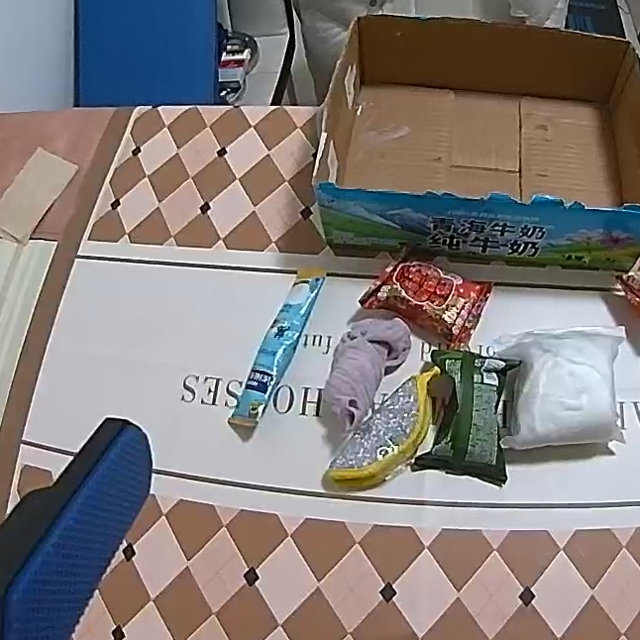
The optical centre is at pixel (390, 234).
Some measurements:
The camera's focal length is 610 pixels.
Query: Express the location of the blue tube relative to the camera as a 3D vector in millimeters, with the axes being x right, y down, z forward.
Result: (-112, 92, 558)
